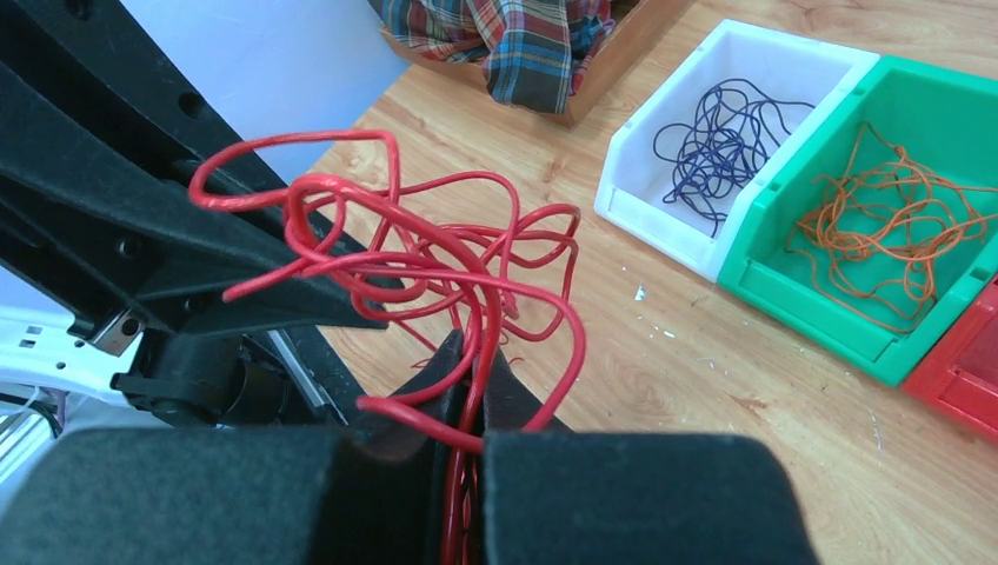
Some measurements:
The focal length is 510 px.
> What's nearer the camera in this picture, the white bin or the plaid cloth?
the white bin
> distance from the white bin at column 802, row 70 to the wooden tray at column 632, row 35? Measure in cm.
approximately 18.6 cm
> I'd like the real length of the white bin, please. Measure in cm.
approximately 18.6 cm
